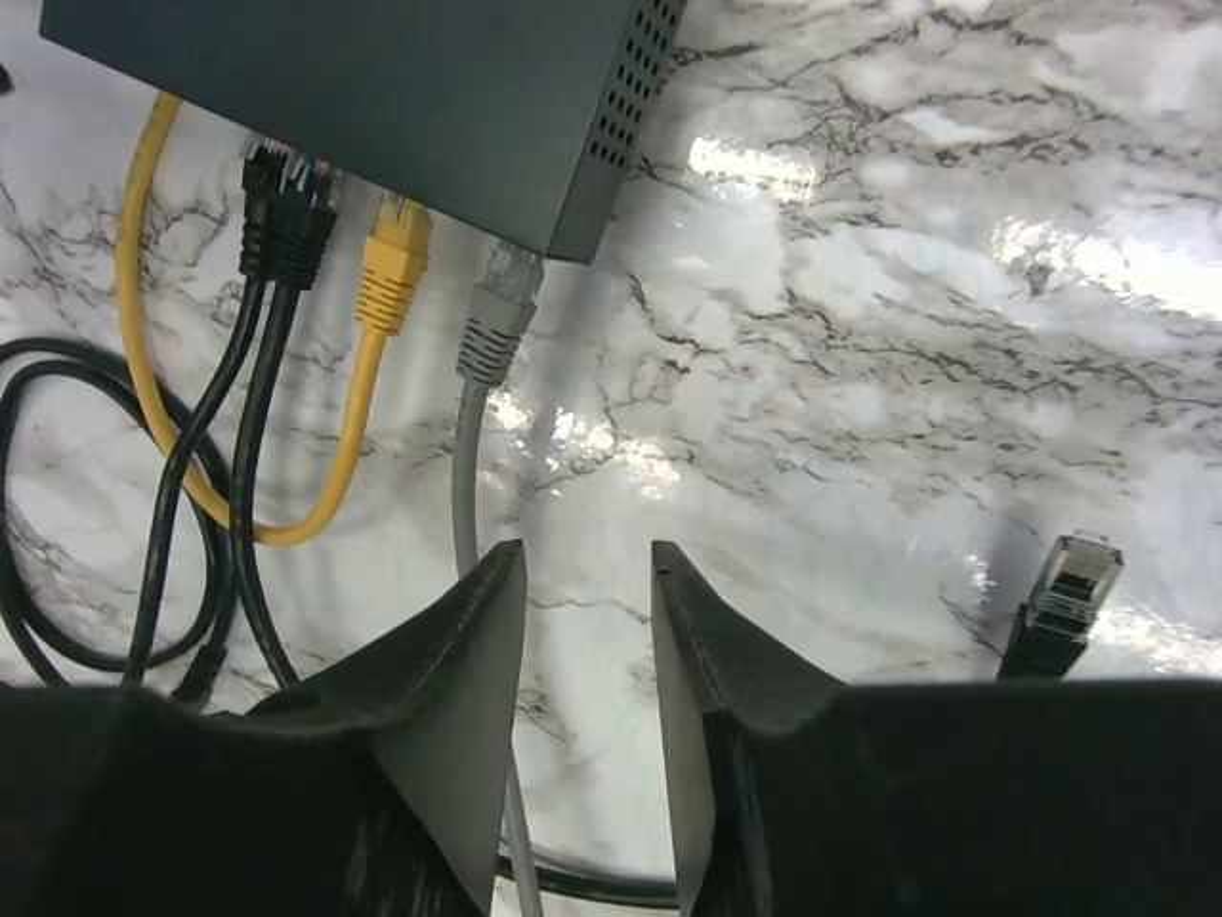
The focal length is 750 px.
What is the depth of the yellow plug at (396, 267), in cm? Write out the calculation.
Physical span ≈ 1.5 cm
Endpoints: (362, 255), (421, 277)
Span in pixels = sqrt((421 - 362)^2 + (277 - 255)^2) = 63 px
Distance from the camera = focal length * physical span / span in pixels = 750 * 1.5 / 63 = 17.9 cm
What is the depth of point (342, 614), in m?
0.25
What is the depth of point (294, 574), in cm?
24.9
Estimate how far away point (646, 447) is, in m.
0.20
